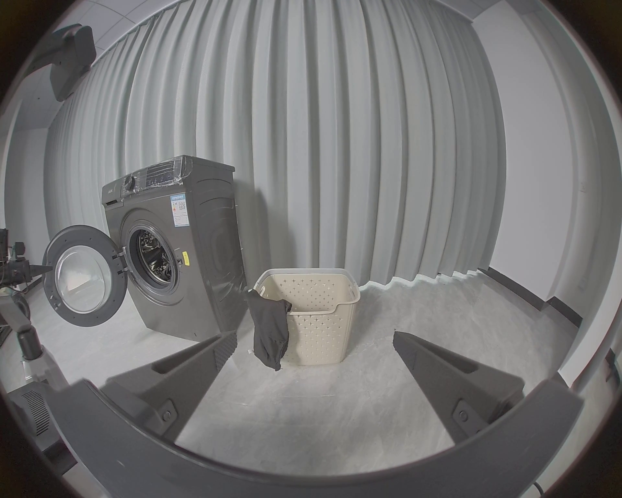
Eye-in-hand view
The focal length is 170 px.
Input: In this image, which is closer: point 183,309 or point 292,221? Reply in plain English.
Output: Point 183,309 and point 292,221 differ in depth, and the closer of them is point 183,309.
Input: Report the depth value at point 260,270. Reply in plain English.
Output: Seen from the camera, point 260,270 lies at a depth of 119.0 cm.
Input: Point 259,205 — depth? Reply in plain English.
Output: The estimated depth of point 259,205 from the camera is 103.1 cm.
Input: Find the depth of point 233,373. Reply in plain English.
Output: Measured from the camera, point 233,373 is 57.7 cm away.
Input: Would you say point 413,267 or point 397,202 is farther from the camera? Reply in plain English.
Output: When point 413,267 and point 397,202 are compared by camera distance, the farther is point 413,267.
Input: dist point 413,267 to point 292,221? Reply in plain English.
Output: Point 413,267 and point 292,221 are 97.3 cm apart.
